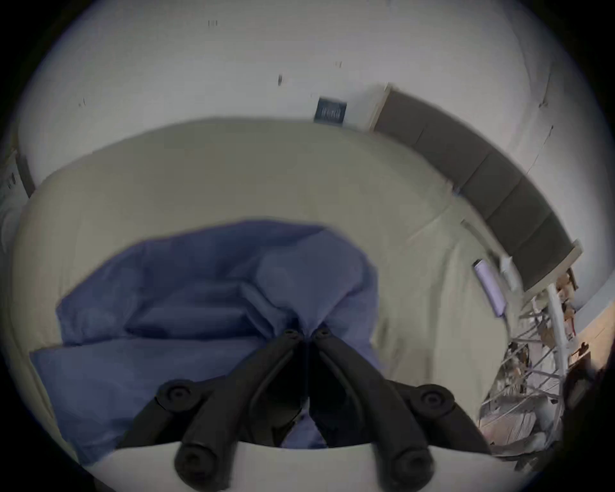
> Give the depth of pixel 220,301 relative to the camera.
around 6 inches
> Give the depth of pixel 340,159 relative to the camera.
around 15 inches
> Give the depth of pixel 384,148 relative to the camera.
around 20 inches
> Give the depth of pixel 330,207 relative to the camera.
around 10 inches
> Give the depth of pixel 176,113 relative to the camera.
around 19 inches
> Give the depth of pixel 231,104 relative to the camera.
around 23 inches
